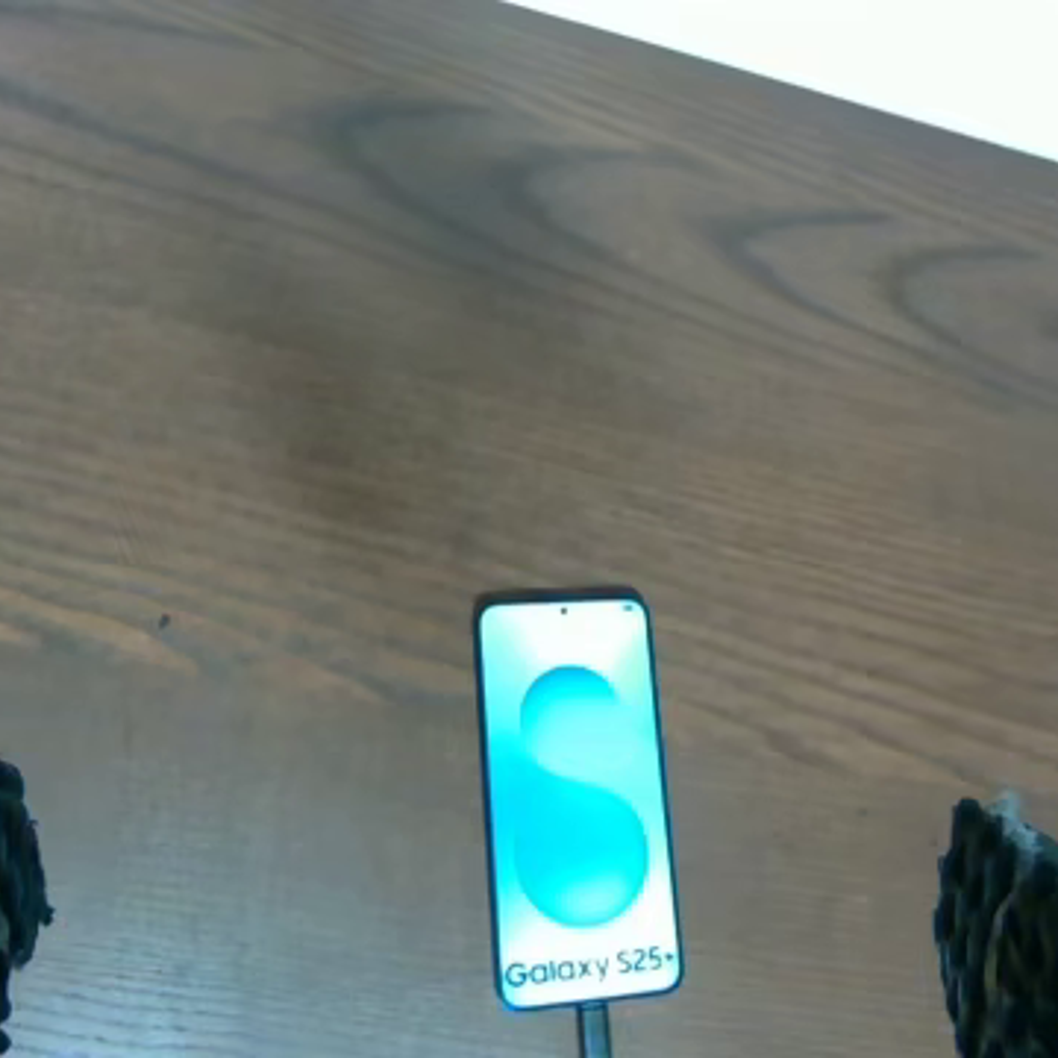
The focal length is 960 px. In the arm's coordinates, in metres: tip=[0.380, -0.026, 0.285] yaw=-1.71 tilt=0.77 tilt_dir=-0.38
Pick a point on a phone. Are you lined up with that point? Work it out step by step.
Phone: pixel (580, 836)
Going straight down, the gripper lands at: (323, 819)
Gap right in the picture ≈ 0.101 m
Gap up in the picture ≈ -0.006 m
Picture right, in the arm's axes = (cos(yaw), sin(yaw)) = (cos(-1.71), sin(-1.71)) = (-0.139, -0.990)
Picture up, in the arm's axes = (-sin(yaw), cos(yaw)) = (0.990, -0.139)
Move = gap right × picture right + gap up × picture up = 0.101 × (-0.139, -0.990) + (-0.006) × (0.990, -0.139) = (-0.020, -0.099) m
New position = tip + move = (0.380, -0.026) + (-0.020, -0.099) = (0.360, -0.125) m
Distance to move = √((-0.020)² + (-0.099)²) = 0.101 m
Lined up (within 0.02 m)? 0.101 ≥ 0.02, so no
